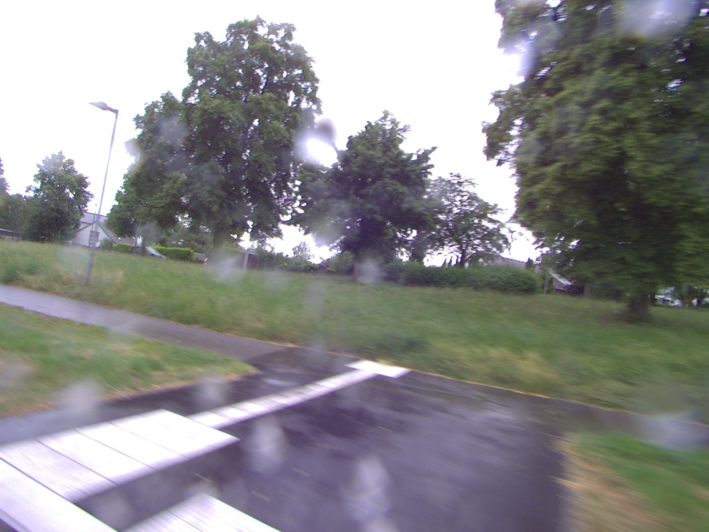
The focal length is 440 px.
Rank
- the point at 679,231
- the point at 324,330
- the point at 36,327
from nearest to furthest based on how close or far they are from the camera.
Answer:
the point at 36,327, the point at 324,330, the point at 679,231

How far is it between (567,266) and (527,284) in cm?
751

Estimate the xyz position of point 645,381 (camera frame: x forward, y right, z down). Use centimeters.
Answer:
(762, 488, 188)

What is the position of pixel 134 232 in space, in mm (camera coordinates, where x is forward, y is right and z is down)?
(36428, -18717, -2759)

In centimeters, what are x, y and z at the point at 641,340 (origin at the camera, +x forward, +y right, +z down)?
(1031, 650, 163)

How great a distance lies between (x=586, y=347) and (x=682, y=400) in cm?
189

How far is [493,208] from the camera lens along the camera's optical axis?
25058 mm

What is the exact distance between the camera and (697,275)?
37.4 feet

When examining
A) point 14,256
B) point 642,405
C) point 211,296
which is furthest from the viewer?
point 14,256

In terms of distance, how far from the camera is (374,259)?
39.0 meters

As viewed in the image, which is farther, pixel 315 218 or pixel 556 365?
pixel 315 218

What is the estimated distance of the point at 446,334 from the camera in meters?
9.41

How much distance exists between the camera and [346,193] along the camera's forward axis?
2064 centimetres

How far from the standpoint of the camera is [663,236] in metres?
12.8

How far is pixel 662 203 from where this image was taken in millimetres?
11186

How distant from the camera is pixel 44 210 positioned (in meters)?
40.7

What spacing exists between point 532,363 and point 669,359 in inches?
106

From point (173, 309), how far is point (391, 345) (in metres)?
5.36

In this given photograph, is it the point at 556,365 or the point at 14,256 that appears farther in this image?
the point at 14,256

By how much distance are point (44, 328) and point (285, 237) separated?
22.1 m

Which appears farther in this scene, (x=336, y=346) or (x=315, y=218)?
(x=315, y=218)

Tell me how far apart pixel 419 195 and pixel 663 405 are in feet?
53.7

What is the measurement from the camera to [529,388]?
753 centimetres
